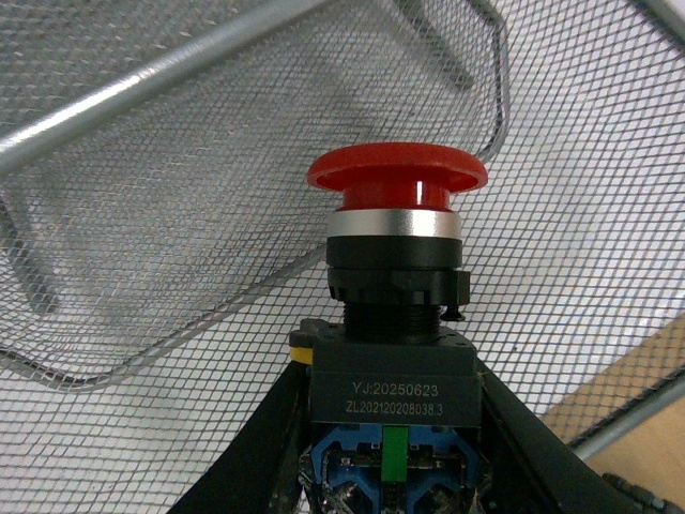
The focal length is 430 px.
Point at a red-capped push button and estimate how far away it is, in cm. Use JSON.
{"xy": [379, 176], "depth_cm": 8.0}
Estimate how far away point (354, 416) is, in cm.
7.6
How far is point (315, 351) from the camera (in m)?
0.08
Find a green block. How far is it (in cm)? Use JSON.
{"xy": [396, 436], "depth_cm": 7.7}
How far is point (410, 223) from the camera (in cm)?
7.9
